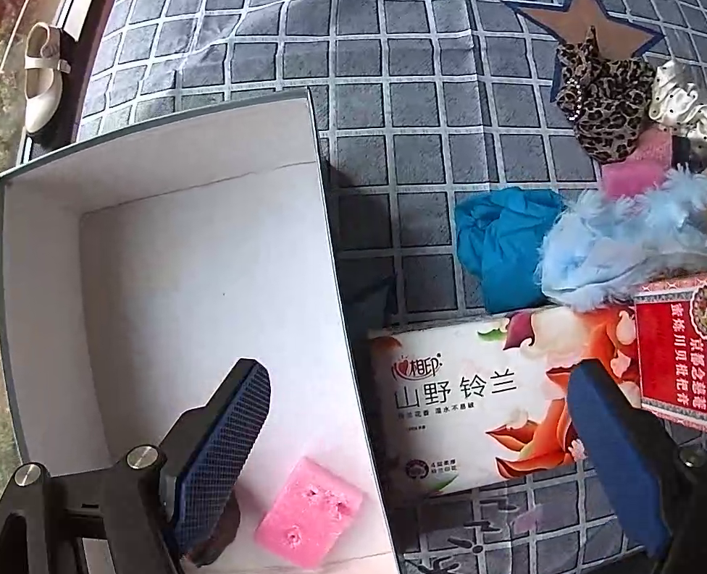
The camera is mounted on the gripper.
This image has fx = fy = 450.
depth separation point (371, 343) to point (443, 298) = 6.0 centimeters.
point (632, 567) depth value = 29.5 centimeters.
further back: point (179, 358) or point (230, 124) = Point (179, 358).
